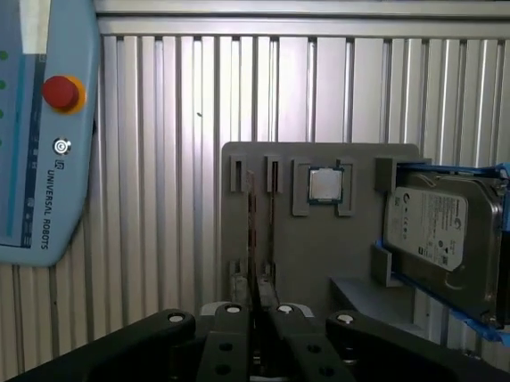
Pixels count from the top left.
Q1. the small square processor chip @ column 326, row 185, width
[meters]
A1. about 0.034 meters

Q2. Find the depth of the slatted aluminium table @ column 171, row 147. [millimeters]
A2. about 369 millimeters

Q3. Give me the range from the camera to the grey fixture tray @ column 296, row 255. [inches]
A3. about 14.6 inches

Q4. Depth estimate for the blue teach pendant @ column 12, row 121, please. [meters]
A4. about 0.336 meters

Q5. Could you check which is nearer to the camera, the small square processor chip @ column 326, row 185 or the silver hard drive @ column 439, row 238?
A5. the silver hard drive

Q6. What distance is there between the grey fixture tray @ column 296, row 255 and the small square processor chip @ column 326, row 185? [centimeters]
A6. about 8.0 centimeters

